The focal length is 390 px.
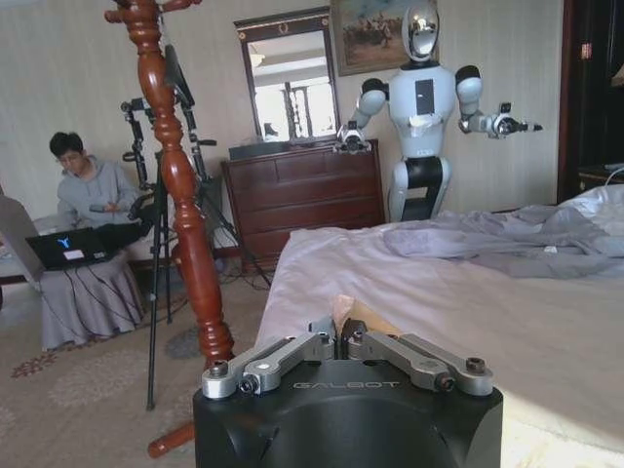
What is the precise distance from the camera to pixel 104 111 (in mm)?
3204

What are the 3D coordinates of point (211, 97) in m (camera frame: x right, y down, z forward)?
(-0.844, -1.164, 3.148)

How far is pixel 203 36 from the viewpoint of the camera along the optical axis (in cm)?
302.3

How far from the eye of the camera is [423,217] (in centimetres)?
209.3

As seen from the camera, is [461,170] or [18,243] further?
[461,170]

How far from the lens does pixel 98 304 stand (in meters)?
2.208

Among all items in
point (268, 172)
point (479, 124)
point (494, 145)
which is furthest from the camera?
point (494, 145)

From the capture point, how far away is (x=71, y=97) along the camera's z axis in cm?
317.7

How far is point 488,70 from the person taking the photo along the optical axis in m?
3.072

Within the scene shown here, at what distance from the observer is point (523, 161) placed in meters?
3.258

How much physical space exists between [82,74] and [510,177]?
3696 mm

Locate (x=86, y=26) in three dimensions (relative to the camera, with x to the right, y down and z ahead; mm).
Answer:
(-1810, -1694, 3031)

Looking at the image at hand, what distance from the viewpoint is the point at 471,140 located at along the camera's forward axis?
10.598ft

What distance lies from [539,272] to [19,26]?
157.44 inches

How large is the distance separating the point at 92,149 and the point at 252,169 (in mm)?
1553

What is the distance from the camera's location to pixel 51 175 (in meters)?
3.350

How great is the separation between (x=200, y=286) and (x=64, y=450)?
950mm

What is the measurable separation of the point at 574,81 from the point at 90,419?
380.5 centimetres

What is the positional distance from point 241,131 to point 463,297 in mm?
2759

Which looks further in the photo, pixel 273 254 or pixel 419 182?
pixel 273 254

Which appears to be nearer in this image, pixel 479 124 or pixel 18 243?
pixel 479 124

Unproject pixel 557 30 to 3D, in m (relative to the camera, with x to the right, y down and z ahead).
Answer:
(1.897, -1.628, 2.971)

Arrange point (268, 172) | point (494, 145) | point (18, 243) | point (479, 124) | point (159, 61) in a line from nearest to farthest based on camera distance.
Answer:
1. point (159, 61)
2. point (479, 124)
3. point (18, 243)
4. point (268, 172)
5. point (494, 145)
